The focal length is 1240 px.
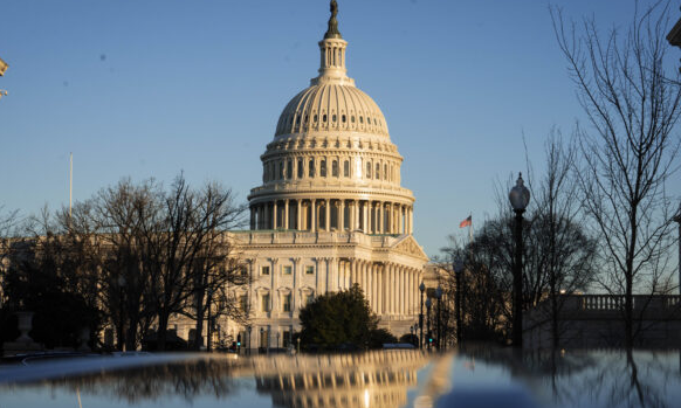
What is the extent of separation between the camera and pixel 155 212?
57727 mm

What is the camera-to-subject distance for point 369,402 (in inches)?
167

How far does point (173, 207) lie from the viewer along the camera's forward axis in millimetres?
54123

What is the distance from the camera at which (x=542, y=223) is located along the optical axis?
51.4 metres

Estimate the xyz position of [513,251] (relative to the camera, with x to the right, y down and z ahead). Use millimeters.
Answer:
(6756, 1879, 48612)

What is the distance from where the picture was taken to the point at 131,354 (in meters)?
7.88

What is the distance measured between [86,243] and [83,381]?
218 ft

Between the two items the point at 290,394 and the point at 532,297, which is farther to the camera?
the point at 532,297

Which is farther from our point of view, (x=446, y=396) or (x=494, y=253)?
(x=494, y=253)

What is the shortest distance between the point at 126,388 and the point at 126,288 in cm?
5000

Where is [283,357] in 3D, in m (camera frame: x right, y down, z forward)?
(-0.32, 0.87, 6.98)

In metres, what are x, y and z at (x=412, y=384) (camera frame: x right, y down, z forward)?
(0.29, 0.71, 4.91)

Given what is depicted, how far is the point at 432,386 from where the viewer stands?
15.7ft

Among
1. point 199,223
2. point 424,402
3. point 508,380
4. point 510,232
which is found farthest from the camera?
point 510,232

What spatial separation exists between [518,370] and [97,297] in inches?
2536

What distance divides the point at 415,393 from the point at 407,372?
3.36ft

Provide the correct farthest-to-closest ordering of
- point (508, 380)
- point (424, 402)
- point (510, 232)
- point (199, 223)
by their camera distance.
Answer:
1. point (510, 232)
2. point (199, 223)
3. point (508, 380)
4. point (424, 402)

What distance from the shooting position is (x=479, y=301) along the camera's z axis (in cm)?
7437

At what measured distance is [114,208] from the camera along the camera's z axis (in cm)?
6091

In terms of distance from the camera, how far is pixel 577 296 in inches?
1945

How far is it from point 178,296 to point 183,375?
1721 inches

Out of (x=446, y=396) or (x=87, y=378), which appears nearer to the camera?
(x=446, y=396)

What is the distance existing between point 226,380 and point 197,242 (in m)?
45.1
